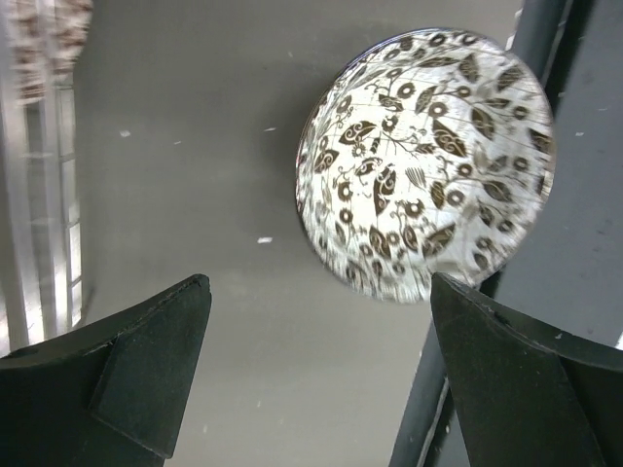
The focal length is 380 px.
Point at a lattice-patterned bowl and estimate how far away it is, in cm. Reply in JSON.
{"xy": [426, 156], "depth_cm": 20.4}
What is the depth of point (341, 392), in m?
0.267
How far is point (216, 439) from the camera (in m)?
0.262
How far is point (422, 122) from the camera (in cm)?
19.5
